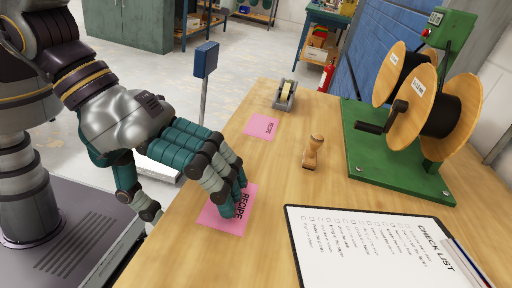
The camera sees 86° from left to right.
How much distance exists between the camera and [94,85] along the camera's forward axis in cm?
38.5

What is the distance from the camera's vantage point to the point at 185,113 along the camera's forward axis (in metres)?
2.548

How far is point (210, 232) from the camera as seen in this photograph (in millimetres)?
422

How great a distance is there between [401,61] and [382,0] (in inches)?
71.79

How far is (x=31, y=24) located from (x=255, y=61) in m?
4.157

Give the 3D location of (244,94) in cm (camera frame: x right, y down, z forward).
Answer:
(-13.1, -56.6, 317.2)

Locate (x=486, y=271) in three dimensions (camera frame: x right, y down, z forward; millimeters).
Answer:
(384, 212, 462)

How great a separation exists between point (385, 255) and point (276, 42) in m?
5.773

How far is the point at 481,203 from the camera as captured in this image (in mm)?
626

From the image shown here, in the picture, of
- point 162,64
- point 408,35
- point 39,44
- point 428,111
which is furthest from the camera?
point 162,64

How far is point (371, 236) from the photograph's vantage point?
18.59 inches

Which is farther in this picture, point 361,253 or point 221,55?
point 221,55

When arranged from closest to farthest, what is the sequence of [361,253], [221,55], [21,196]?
[361,253], [21,196], [221,55]

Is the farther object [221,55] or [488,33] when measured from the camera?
[221,55]

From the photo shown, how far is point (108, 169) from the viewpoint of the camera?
1.762 m

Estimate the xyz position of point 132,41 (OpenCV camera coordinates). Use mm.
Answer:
(-1659, -1377, 3728)

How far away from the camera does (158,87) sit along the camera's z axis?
2897 mm

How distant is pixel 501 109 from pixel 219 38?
192.31 inches

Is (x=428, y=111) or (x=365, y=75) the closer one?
(x=428, y=111)

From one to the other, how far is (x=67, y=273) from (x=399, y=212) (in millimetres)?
1033

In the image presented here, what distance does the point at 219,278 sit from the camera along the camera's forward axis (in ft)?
1.196

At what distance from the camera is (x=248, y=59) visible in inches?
171.35

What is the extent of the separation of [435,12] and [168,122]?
645mm
